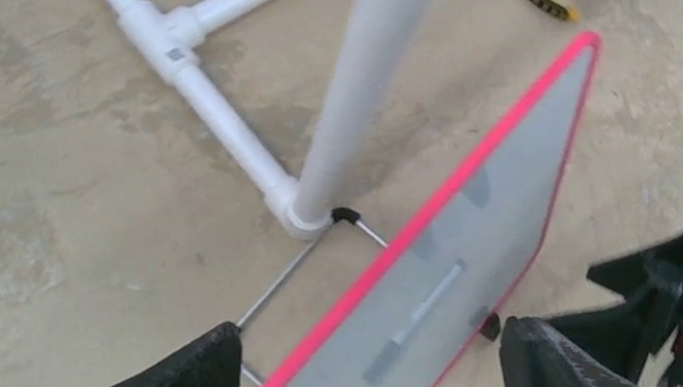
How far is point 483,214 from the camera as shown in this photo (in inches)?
13.06

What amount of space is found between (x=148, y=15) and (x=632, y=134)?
1.493 ft

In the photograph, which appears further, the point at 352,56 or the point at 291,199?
the point at 291,199

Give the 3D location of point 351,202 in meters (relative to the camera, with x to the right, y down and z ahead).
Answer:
(0.010, 0.008, 0.556)

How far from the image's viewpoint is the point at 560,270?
1.848 feet

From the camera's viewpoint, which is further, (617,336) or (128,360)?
(128,360)

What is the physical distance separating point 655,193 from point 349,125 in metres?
0.412

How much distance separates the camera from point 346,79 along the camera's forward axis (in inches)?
11.10

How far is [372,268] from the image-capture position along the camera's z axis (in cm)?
25.7

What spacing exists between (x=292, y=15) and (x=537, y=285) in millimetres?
327

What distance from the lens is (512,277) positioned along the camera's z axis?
520 mm

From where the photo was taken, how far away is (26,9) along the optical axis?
1.867 feet

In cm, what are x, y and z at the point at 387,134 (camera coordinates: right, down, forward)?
(4.3, -5.2, 57.9)

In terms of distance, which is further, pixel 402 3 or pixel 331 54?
pixel 331 54

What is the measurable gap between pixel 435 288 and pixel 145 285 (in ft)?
0.882

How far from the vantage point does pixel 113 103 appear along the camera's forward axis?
21.86 inches

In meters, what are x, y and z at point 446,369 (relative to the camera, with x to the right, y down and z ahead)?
(0.086, 0.144, 0.516)

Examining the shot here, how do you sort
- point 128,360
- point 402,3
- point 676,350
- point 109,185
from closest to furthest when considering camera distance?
point 402,3 < point 676,350 < point 128,360 < point 109,185

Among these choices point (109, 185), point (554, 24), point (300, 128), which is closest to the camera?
point (109, 185)

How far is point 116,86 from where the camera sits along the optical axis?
56.0 cm

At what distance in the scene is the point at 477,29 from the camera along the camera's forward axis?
624 millimetres

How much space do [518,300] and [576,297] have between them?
0.058 metres

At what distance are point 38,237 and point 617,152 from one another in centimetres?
51.1
